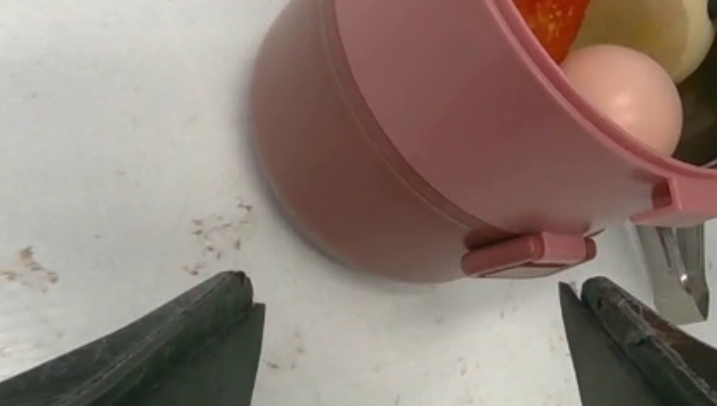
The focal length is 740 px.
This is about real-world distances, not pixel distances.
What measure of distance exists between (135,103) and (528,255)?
0.167m

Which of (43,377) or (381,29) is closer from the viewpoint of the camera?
(43,377)

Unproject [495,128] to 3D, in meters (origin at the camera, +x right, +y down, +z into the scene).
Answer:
(0.036, -0.019, 0.190)

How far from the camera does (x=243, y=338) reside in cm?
14.0

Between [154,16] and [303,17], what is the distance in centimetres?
9.5

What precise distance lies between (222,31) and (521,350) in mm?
199

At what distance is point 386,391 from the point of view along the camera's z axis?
0.308 m

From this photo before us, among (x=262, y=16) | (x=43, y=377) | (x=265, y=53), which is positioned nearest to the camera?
(x=43, y=377)

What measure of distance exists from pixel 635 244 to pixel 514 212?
0.733ft

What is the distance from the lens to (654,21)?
230 mm

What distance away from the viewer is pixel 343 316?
310 millimetres

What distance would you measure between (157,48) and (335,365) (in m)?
0.147

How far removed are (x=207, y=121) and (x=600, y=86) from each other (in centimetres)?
16.3

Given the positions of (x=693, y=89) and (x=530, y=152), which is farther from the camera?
(x=693, y=89)

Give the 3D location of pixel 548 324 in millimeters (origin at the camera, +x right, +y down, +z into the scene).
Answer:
(95, 61, 359)

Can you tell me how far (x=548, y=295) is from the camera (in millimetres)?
365

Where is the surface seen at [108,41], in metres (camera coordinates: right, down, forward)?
(-0.096, -0.063, 0.300)

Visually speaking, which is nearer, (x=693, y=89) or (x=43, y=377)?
(x=43, y=377)

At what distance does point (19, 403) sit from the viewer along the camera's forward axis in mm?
85

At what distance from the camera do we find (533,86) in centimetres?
17.3

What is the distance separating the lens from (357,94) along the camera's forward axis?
219mm

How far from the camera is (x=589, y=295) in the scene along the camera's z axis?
12.9 cm

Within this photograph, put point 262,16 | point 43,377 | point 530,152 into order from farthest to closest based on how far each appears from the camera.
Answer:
point 262,16
point 530,152
point 43,377
